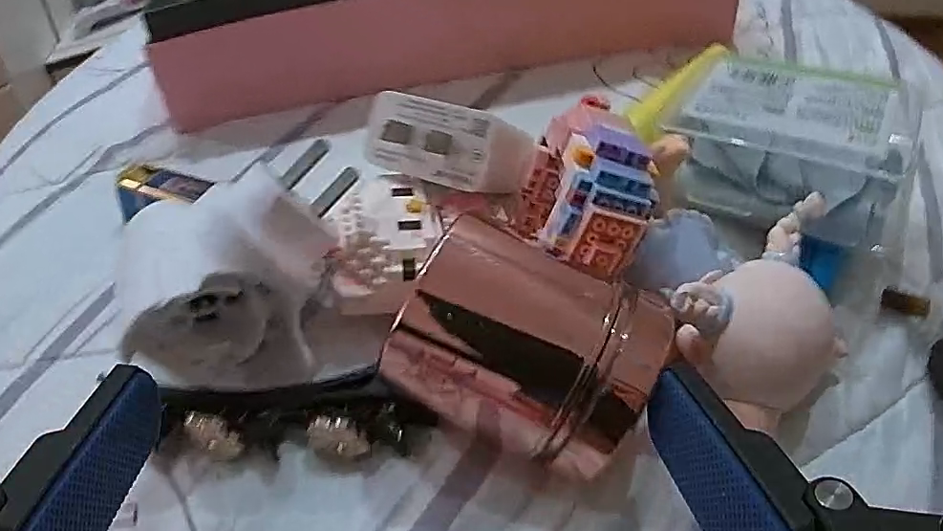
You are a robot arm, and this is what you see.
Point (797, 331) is 2.5 centimetres above the table.
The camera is 13.2 centimetres above the table.
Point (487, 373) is 3.3 centimetres above the table.
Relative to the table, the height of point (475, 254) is 4.6 centimetres.
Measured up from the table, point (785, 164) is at 3.0 centimetres.
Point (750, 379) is 1.9 centimetres above the table.
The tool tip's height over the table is 2.0 centimetres.
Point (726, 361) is 2.1 centimetres above the table.
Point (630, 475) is 0.0 centimetres above the table.
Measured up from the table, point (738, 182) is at 1.7 centimetres.
